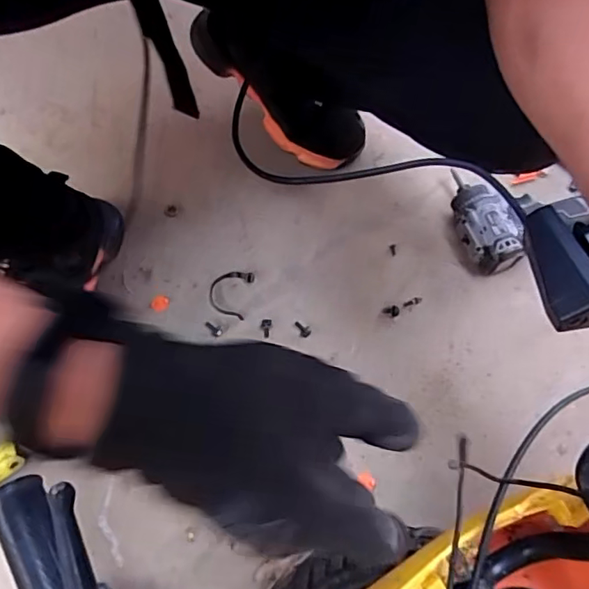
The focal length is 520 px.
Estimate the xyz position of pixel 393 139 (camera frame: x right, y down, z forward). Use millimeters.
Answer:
(138, -217, 732)

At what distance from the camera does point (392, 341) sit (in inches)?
24.39

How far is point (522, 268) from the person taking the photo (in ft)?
2.160

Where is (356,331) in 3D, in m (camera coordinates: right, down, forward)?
(0.074, 0.044, 0.627)

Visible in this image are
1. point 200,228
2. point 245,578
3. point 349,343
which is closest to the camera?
point 245,578

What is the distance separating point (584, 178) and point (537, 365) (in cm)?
37.2

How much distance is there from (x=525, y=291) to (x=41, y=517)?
1.867ft

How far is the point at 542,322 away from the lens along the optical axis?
2.068ft

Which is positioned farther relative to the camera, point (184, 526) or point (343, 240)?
point (343, 240)

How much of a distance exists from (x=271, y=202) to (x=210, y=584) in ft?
1.491

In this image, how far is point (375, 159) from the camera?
713 mm

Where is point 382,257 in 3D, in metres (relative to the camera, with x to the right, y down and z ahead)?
(0.112, -0.047, 0.665)

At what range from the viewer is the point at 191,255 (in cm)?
67.1

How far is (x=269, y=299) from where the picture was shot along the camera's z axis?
2.104ft

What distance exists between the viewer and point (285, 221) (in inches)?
27.00

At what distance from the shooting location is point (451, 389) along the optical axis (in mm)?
602

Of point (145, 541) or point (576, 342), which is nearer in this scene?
point (145, 541)

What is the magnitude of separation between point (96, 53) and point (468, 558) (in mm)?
789

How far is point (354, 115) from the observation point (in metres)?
0.684

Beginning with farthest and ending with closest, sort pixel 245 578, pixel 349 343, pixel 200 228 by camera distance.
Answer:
pixel 200 228, pixel 349 343, pixel 245 578

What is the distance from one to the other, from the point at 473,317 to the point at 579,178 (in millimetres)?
353

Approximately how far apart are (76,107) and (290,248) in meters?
0.389

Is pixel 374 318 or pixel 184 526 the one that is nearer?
pixel 184 526
